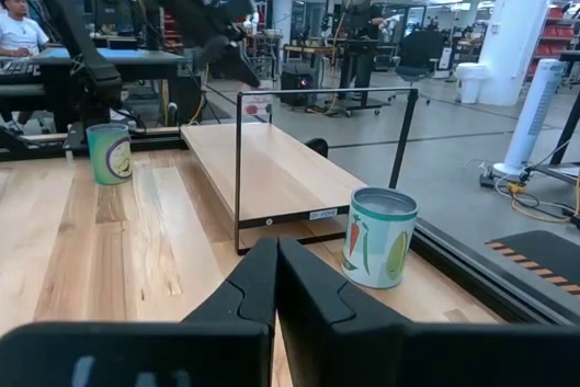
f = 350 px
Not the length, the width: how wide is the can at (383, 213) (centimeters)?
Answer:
5.9 centimeters.
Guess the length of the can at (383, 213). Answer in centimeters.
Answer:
10.1 centimeters.
